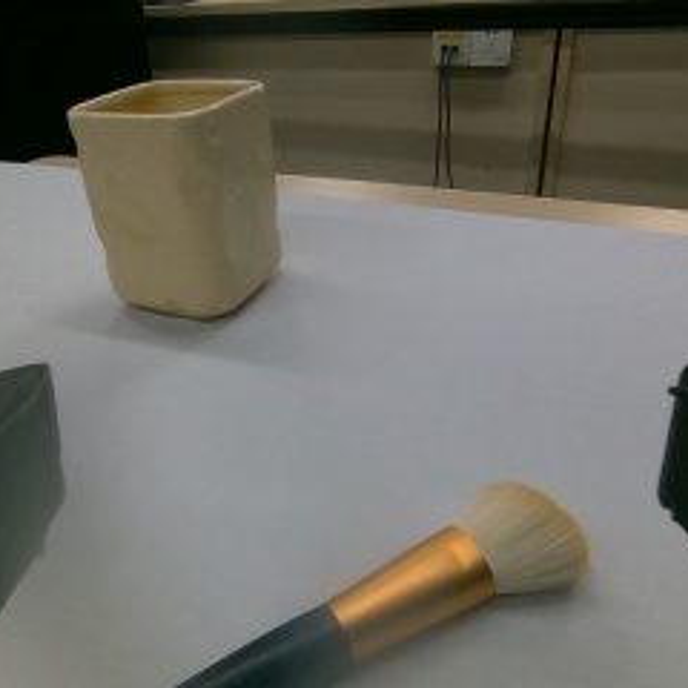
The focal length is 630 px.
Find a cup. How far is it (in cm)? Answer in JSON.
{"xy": [176, 150], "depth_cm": 28.0}
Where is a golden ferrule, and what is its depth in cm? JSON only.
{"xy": [431, 583], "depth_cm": 17.4}
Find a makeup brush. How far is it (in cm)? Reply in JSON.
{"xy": [511, 548], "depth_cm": 17.8}
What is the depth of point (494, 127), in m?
1.45
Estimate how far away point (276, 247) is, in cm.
36.1
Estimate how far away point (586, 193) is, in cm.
144.6
